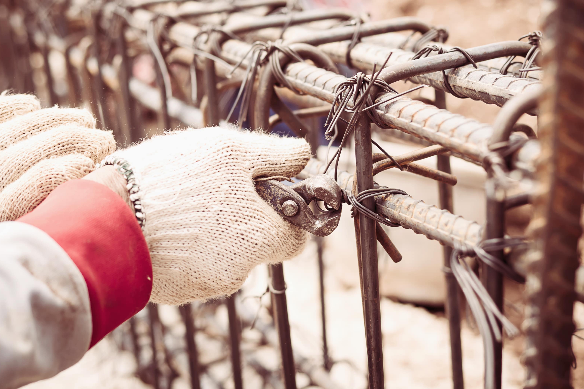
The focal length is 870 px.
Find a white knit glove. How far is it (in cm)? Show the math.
Position in the image: (213, 208)
Edges: (180, 304), (238, 131)
Apparent size = sqrt((238 - 180)^2 + (304 - 131)^2) = 182 px
True size: about 11.3 cm
Distance from the camera = focal length * true size / apparent size = 870 * 11.3 / 182 = 54.0 cm
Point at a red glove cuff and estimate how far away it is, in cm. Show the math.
Position in the image: (99, 248)
Edges: (67, 182), (133, 314)
Apparent size = sqrt((133 - 67)^2 + (314 - 182)^2) = 148 px
True size: about 8.6 cm
Distance from the camera = focal length * true size / apparent size = 870 * 8.6 / 148 = 50.6 cm
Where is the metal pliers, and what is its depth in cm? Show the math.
Position in the image: (301, 201)
Edges: (256, 188), (340, 212)
Apparent size = sqrt((340 - 256)^2 + (212 - 188)^2) = 87 px
True size: about 5.4 cm
Distance from the camera = focal length * true size / apparent size = 870 * 5.4 / 87 = 54.0 cm
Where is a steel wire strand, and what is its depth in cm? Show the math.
Position in the image: (358, 100)
Edges: (325, 170), (391, 52)
Apparent size = sqrt((391 - 325)^2 + (170 - 52)^2) = 135 px
True size: about 7.7 cm
Distance from the camera = focal length * true size / apparent size = 870 * 7.7 / 135 = 49.6 cm
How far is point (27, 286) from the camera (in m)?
0.47
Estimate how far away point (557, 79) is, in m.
0.39
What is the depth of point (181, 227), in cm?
53.5
